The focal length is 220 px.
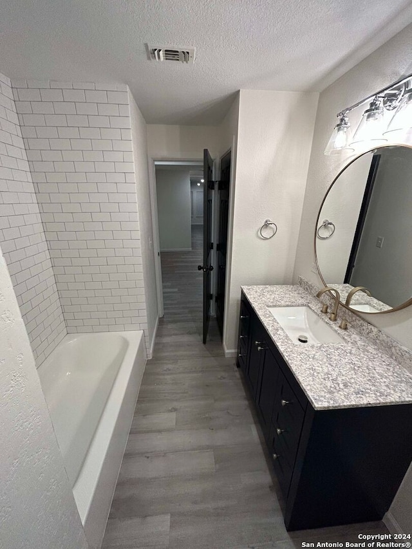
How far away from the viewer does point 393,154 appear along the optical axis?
1138 mm

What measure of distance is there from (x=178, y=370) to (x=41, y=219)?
6.12 feet

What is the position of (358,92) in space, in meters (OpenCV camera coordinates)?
(0.93, -1.11, 1.32)

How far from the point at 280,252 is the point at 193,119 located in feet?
5.38

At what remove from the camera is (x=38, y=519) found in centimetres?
63

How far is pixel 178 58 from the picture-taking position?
4.14ft

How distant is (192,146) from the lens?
2.52 metres

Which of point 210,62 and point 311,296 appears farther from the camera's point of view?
point 311,296

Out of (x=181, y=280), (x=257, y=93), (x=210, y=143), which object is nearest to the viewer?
(x=257, y=93)

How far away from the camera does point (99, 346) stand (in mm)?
2107

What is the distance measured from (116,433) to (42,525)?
76 centimetres

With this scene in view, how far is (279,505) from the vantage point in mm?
1259

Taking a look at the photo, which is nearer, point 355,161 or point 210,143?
point 355,161

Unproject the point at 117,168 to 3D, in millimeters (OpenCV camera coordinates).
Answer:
(-718, -861, 1757)

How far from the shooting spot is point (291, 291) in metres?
1.89

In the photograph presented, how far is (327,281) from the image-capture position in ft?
5.43

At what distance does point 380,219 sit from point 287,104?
116 cm

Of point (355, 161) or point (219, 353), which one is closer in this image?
point (355, 161)

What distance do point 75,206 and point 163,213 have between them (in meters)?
4.69

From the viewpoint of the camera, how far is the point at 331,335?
55.2 inches

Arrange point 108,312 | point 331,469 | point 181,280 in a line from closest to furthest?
1. point 331,469
2. point 108,312
3. point 181,280

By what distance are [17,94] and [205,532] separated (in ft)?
9.81

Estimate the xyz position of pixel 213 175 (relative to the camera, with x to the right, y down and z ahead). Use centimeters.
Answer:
(9, -120, 263)
